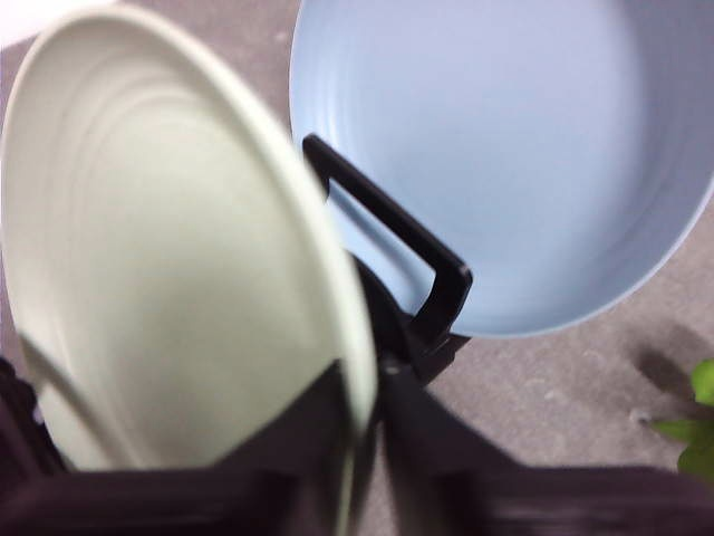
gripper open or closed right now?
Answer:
Closed on a dish rim
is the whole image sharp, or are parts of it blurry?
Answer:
Parts are blurry, especially the dark gripper parts along the bottom edge.
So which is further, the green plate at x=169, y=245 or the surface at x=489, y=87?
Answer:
surface at x=489, y=87
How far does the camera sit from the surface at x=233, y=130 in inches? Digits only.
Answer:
6
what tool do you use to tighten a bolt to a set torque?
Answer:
A torque wrench
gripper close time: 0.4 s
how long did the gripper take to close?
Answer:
The gripper took 0.4 s to close.
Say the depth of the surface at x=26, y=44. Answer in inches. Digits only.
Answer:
16
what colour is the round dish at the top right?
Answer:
Light blue
